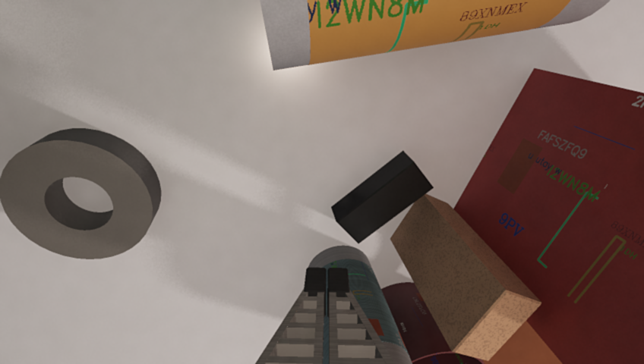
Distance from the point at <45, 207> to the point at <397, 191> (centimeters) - 19.0 cm
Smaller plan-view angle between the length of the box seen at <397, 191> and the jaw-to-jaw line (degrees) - 39°
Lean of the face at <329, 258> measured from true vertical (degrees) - 0°
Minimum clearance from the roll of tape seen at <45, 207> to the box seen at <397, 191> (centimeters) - 10.3 cm
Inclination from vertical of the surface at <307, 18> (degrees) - 63°
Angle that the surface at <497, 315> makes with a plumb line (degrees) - 90°
